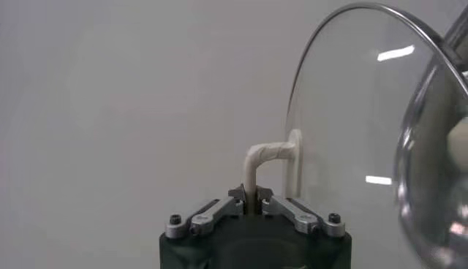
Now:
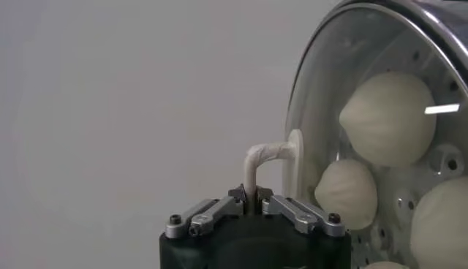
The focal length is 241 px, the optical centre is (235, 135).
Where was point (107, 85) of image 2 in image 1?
[232, 38]
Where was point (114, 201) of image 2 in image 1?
[212, 138]
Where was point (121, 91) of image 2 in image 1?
[242, 45]
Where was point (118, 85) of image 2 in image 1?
[241, 40]
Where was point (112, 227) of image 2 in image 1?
[204, 160]
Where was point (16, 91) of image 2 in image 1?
[160, 30]
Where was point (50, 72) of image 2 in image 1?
[189, 19]
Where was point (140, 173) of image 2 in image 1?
[240, 119]
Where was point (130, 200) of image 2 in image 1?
[225, 141]
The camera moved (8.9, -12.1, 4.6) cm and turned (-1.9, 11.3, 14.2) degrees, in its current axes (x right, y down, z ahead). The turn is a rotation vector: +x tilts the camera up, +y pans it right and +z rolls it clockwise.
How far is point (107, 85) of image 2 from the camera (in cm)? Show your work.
Same point in image 1: (232, 38)
Lens distortion: small
Without the rotation = (232, 38) rotated by (1.9, -11.3, -14.2) degrees = (158, 35)
Parallax in x = 158 - 107 = 51 px
Pixels from centre = 158 - 235 = -77 px
Depth = (focal length * move right - pixels from centre * move ahead) / parallax = (241 * 8.9 - (-77) * 4.6) / 51 = (2144.9 - (-354.2)) / 51 = 2499.1 / 51 = 49.0 cm
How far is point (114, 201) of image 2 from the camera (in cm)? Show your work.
Same point in image 1: (212, 138)
Lens distortion: small
Without the rotation = (212, 138) rotated by (1.9, -11.3, -14.2) degrees = (163, 142)
Parallax in y = 142 - 201 = -59 px
Pixels from centre = 142 - 135 = 7 px
Depth = (focal length * move down - pixels from centre * move ahead) / parallax = (241 * (-12.1) - 7 * 4.6) / (-59) = (-2916.1 - 32.2) / (-59) = -2948.3 / (-59) = 50.0 cm
